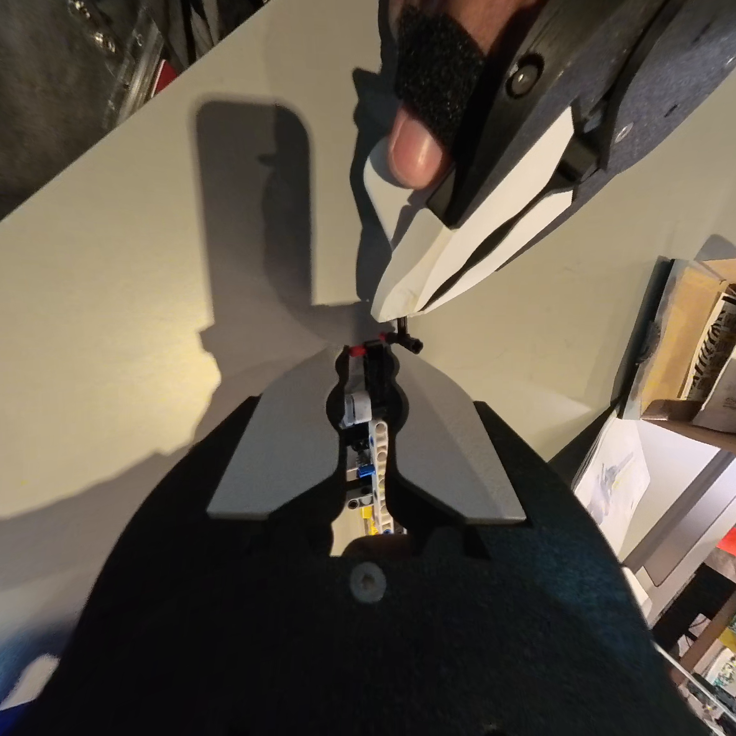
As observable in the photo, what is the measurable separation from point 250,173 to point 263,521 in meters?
0.147

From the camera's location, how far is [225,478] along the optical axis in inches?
2.75

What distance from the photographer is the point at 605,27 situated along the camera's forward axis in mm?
67

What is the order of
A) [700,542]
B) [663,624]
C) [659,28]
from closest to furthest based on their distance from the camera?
[659,28] → [700,542] → [663,624]

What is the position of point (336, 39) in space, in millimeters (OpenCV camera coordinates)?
(-14, -148, 139)

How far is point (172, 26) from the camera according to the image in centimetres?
18.4

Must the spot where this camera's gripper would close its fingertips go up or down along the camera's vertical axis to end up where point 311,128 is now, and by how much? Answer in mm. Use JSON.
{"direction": "up", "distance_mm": 104}

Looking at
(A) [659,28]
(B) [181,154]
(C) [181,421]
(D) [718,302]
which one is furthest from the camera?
(D) [718,302]

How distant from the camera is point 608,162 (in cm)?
11.1

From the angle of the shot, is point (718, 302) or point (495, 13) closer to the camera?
point (495, 13)

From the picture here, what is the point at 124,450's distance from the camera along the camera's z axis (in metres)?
0.151

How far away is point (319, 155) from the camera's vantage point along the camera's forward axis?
0.148 m

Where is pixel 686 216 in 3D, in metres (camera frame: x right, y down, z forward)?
(0.259, -0.123, 0.251)

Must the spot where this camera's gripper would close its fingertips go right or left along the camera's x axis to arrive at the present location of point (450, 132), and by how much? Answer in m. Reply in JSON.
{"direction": "right", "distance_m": 0.025}

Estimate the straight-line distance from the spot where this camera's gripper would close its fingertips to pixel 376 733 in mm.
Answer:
120

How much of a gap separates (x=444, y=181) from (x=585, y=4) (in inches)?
1.69

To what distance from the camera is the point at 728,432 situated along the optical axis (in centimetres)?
30.3

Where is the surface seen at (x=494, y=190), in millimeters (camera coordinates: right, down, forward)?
(38, -54, 94)

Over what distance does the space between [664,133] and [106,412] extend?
258 mm

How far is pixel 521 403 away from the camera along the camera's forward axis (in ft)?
0.788

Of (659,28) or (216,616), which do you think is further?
(659,28)

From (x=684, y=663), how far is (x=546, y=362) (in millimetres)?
1576

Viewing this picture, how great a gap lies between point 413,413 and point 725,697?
1.777 meters

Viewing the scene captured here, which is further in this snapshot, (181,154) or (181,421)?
(181,421)

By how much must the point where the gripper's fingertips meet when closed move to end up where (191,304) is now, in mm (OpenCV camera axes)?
(-83, -21, 1)

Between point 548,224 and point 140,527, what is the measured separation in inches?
6.90

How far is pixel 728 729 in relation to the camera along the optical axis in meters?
1.324
